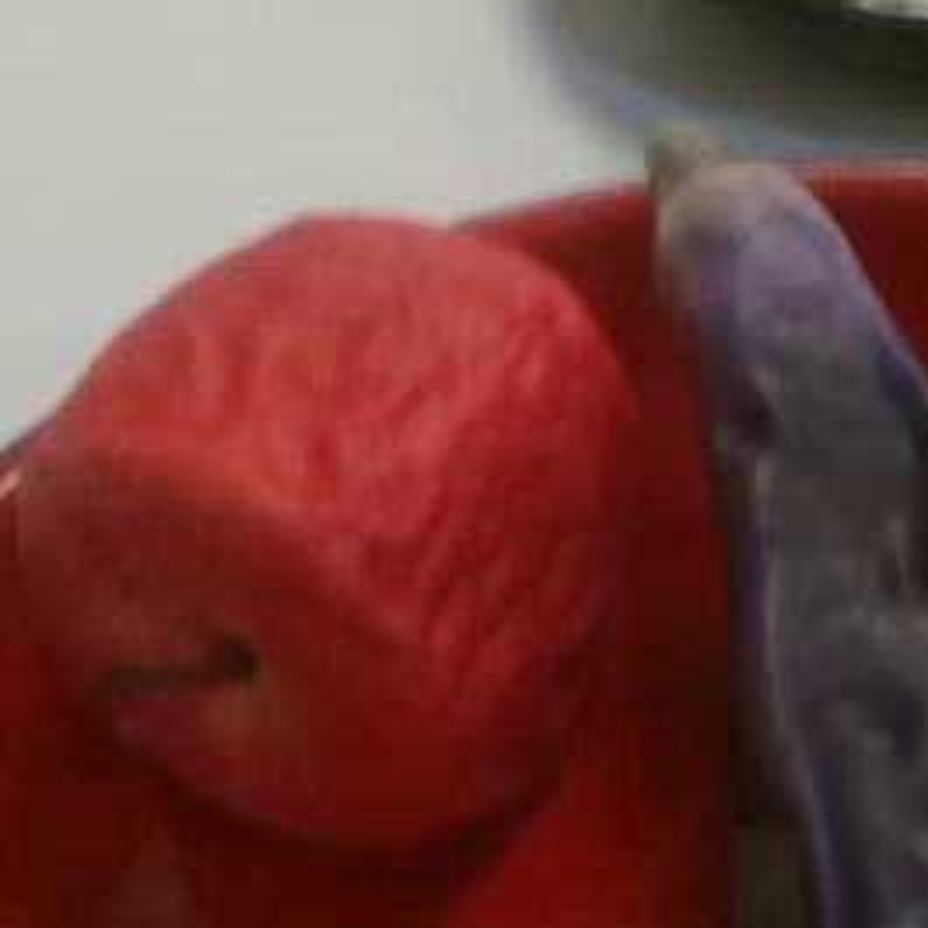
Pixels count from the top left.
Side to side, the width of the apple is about 7.1 cm.
